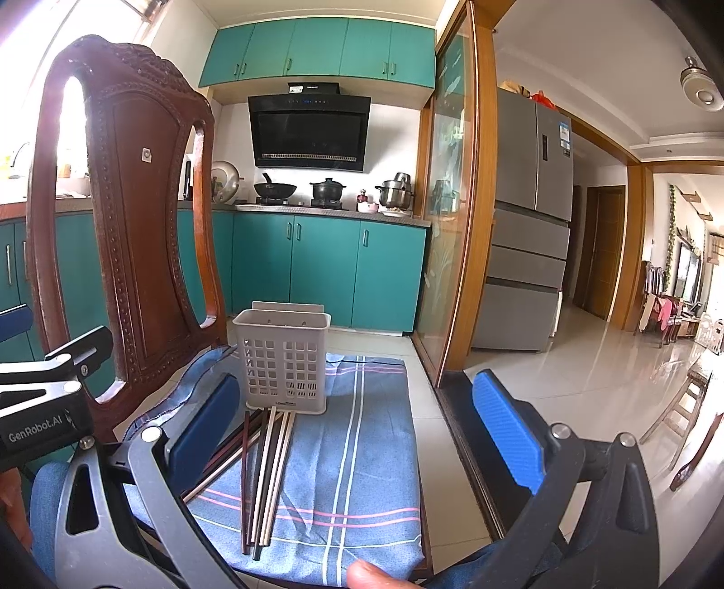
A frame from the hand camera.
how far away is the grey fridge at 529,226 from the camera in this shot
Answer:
150.8 cm
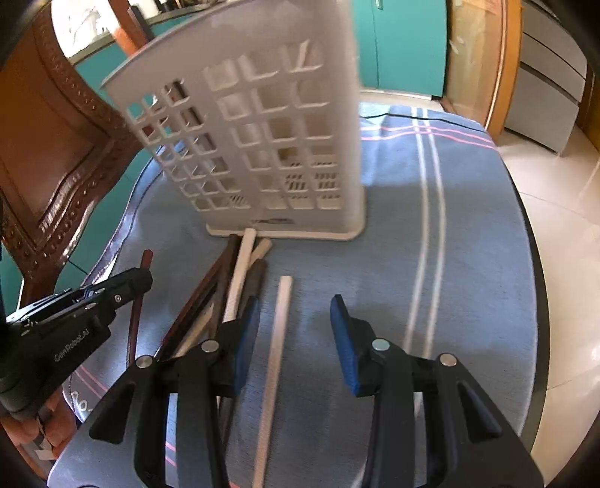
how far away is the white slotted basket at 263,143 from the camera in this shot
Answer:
10.6 cm
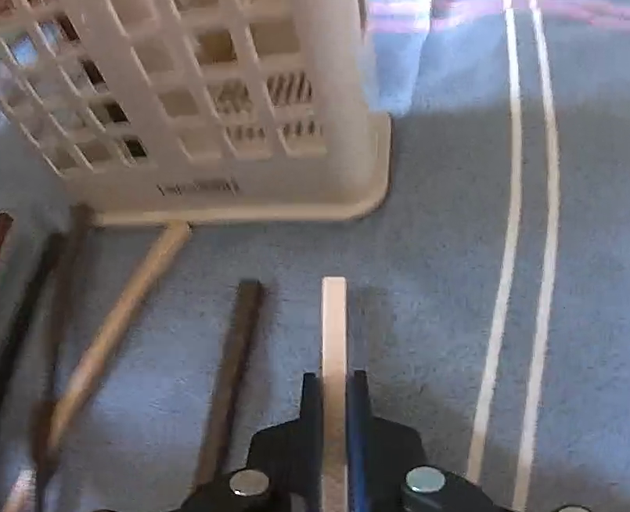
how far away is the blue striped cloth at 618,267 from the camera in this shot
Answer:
12.8 cm
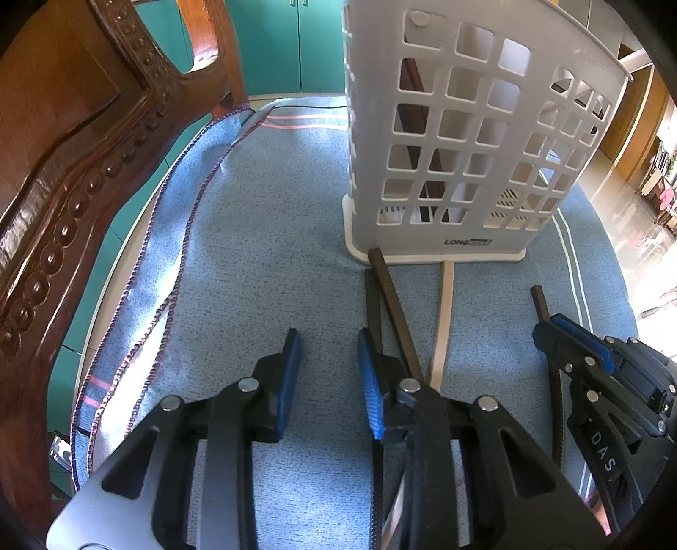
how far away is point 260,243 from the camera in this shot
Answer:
14.9 cm
